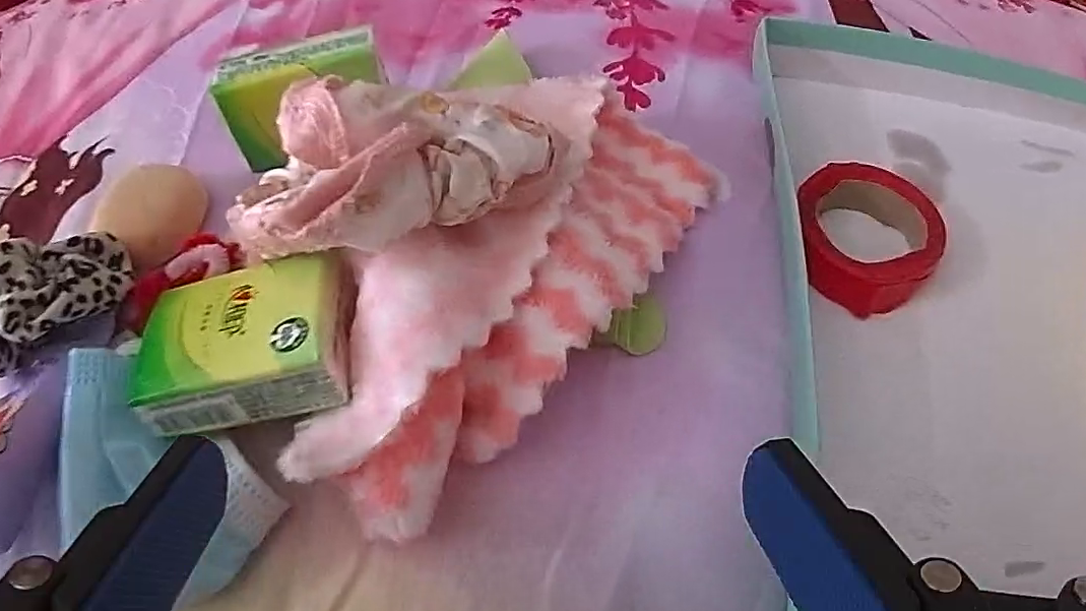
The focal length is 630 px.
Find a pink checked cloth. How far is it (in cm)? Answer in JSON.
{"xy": [470, 318], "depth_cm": 15.2}
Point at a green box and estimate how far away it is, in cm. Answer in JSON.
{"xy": [251, 83], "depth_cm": 21.3}
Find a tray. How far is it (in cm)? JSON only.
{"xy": [973, 419], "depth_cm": 14.8}
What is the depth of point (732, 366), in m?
0.17
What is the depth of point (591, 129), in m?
0.20
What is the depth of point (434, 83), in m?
0.26
